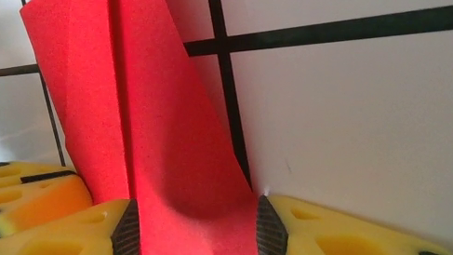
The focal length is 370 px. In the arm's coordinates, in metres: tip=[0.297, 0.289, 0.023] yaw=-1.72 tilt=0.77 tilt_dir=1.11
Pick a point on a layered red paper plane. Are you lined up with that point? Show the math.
Layered red paper plane: at (148, 140)
Where the gripper would land if lowered straight down: (213, 205)
Offset right in the picture: about -0.022 m
Offset up in the picture: about 0.013 m
Picture right, in the arm's axes = (cos(yaw), sin(yaw)) = (cos(-1.72), sin(-1.72)) = (-0.149, -0.989)
Picture up, in the arm's axes = (-sin(yaw), cos(yaw)) = (0.989, -0.149)
Move = offset right * picture right + offset up * picture up = -0.022 * (-0.149, -0.989) + 0.013 * (0.989, -0.149) = (0.016, 0.020) m
Goal = tip + move = (0.297, 0.289) + (0.016, 0.020) = (0.313, 0.309) m
Length of the move = sqrt(0.016^2 + 0.020^2) = 0.026 m
Lined up (within 0.02 m)? 0.026 >= 0.02, so no
